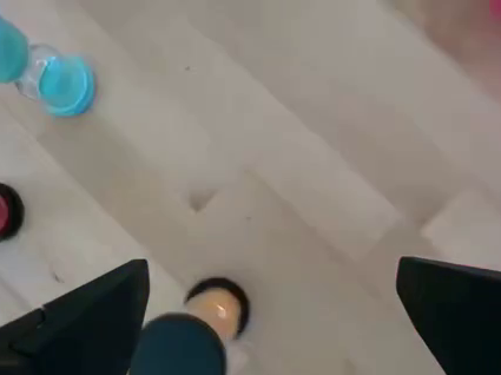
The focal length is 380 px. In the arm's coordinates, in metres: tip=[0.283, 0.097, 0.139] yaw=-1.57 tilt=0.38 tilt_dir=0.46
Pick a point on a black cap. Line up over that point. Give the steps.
Black cap: pixel (176, 361)
Going straight down, the gripper lands at: (297, 233)
Offset right in the picture ≈ -0.049 m
Offset up in the picture ≈ -0.049 m
Picture right, in the arm's axes = (cos(yaw), sin(yaw)) = (cos(-1.57), sin(-1.57)) = (0.001, -1.000)
Picture up, in the arm's axes = (-sin(yaw), cos(yaw)) = (1.000, 0.001)
Move = offset right * picture right + offset up * picture up = -0.049 * (0.001, -1.000) + (-0.049) * (1.000, 0.001) = (-0.049, 0.049) m
Goal = tip + move = (0.283, 0.097) + (-0.049, 0.049) = (0.234, 0.146) m
Length of the move = sqrt((-0.049)^2 + 0.049^2) = 0.069 m
Already lined up (within 0.02 m)? 0.069 >= 0.02, so no
